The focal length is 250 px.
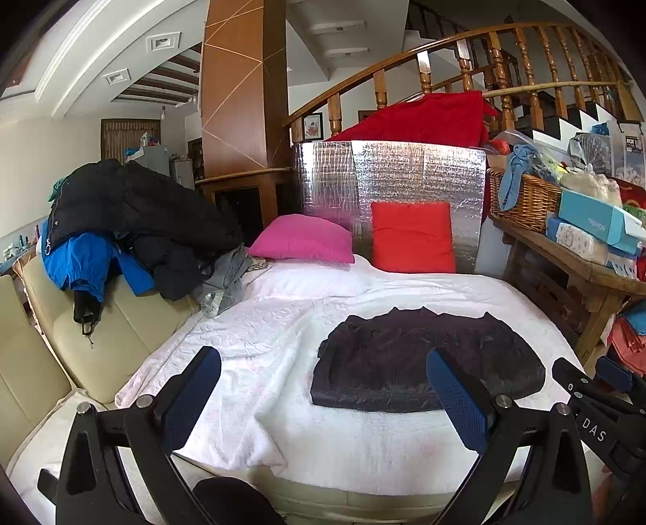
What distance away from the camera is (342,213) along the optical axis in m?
1.250

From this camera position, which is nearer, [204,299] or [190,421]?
[190,421]

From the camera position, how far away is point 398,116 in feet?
3.259

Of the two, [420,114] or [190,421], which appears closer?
[190,421]

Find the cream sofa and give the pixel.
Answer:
[81, 343]

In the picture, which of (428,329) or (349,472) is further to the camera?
(428,329)

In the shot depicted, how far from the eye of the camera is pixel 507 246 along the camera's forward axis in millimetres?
1087

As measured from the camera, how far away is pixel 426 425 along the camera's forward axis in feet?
1.208

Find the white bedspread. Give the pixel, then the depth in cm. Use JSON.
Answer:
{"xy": [263, 335], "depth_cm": 65.6}

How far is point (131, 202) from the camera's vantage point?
0.542 metres

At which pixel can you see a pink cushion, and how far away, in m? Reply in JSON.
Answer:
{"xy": [303, 244], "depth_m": 0.874}

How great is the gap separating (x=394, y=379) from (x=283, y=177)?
1060mm

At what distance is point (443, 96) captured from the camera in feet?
2.943

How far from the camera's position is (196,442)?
366 millimetres

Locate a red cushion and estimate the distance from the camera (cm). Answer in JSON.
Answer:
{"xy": [412, 238], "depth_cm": 107.3}

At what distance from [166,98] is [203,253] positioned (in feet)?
13.811

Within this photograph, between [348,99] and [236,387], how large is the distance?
4.158m

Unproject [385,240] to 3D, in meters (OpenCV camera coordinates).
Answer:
(0.295, -0.165, 1.104)

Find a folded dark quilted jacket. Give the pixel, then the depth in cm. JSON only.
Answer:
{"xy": [420, 359], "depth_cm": 44.1}

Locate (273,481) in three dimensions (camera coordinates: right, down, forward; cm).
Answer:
(-8.1, 34.8, 30.9)

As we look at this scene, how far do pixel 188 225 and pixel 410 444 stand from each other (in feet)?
2.699

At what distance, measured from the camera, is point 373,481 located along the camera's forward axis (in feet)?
0.964
